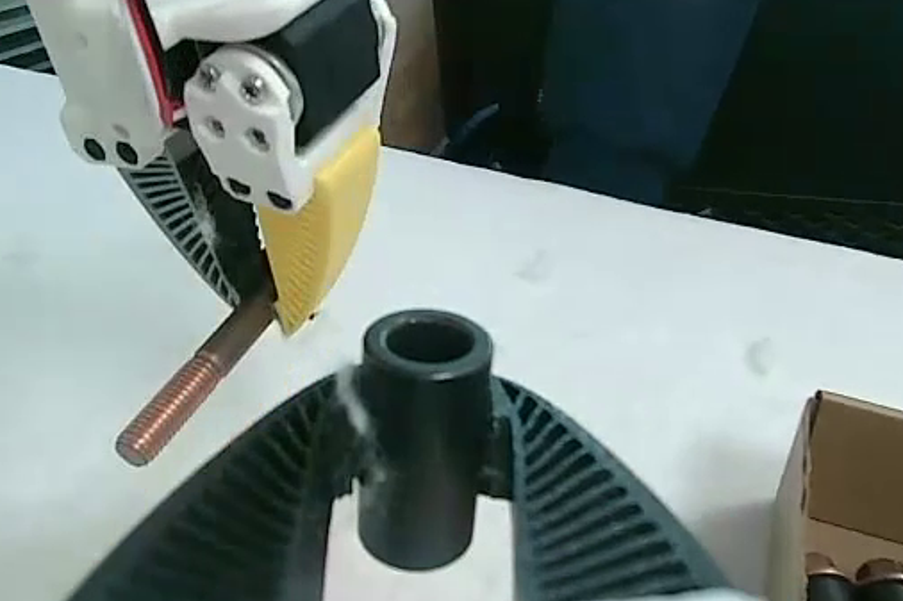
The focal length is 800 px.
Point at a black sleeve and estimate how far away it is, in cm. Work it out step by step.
Pixel: (423, 448)
Edge pixels: (412, 310), (426, 570)
Span in the image = sqrt((426 - 412)**2 + (570 - 310)**2) = 260 px
Physical span ~ 4.2 cm
Distance from the camera = focal length * physical span / span in the image = 800 * 4.2 / 260 = 12.9 cm
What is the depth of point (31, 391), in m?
0.325
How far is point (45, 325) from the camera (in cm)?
36.0
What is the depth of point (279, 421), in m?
0.117
